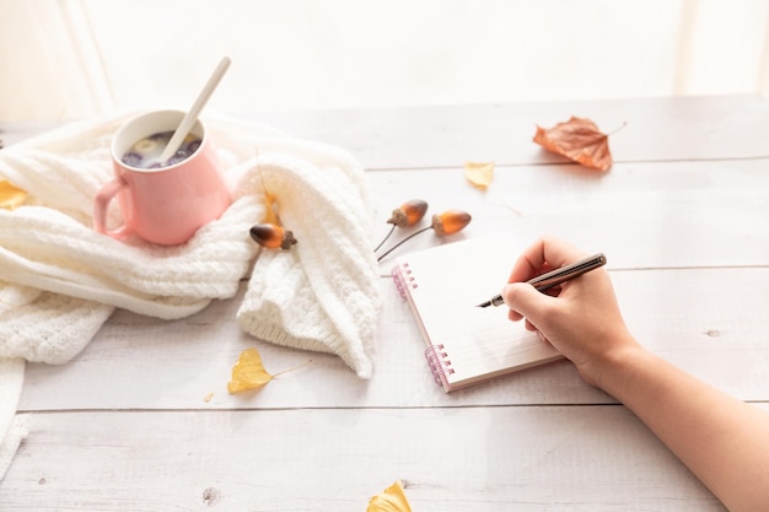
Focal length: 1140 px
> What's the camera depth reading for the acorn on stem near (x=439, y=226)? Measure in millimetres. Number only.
1056
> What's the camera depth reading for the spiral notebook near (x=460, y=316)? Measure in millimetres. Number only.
985
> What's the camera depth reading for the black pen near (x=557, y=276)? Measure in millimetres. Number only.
931
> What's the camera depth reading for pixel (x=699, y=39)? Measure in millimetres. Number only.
1390
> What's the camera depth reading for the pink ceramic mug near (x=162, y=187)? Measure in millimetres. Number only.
985
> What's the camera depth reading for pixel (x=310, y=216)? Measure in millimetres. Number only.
1038
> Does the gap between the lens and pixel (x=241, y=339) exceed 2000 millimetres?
No
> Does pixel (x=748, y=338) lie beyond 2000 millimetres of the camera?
No
